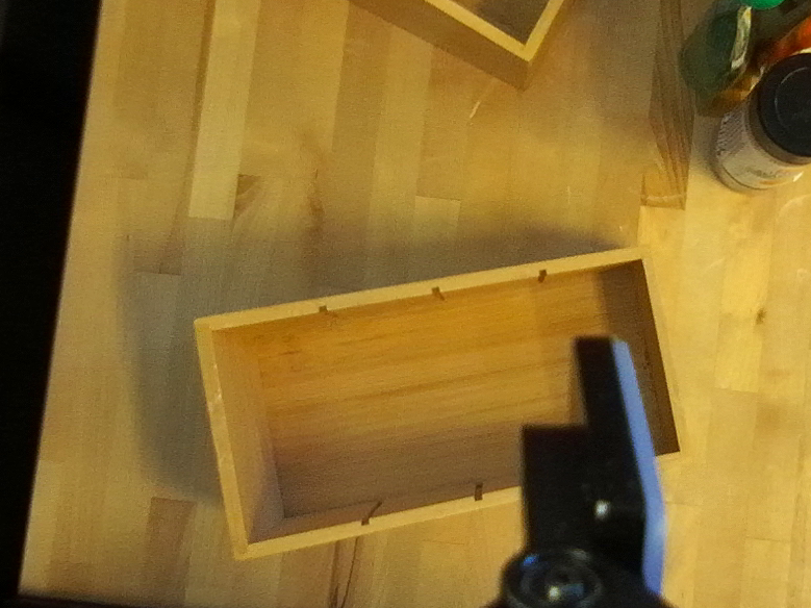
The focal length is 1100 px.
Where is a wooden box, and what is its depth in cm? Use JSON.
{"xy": [378, 388], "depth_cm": 67.0}
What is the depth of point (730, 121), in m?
0.633
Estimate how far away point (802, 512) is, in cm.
67.1
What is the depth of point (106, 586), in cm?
67.2
